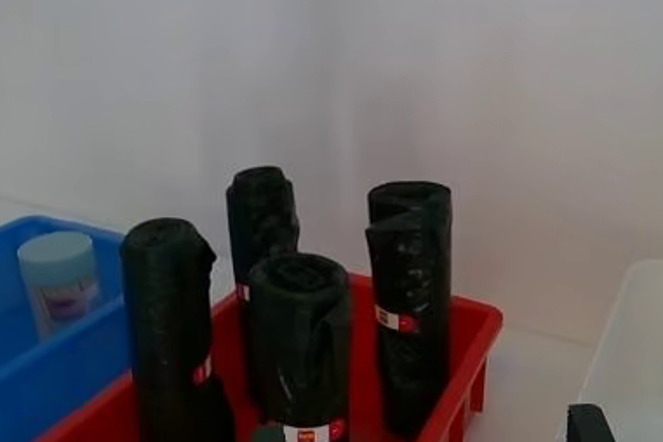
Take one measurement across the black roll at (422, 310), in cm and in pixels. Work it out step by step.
Real size ≈ 4.1 cm
Edge pixels: (379, 310), (448, 311)
Size in pixels = √((448 − 379)² + (311 − 310)²) = 69 px
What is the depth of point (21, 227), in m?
0.55
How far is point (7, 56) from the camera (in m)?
0.68
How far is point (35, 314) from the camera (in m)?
0.49
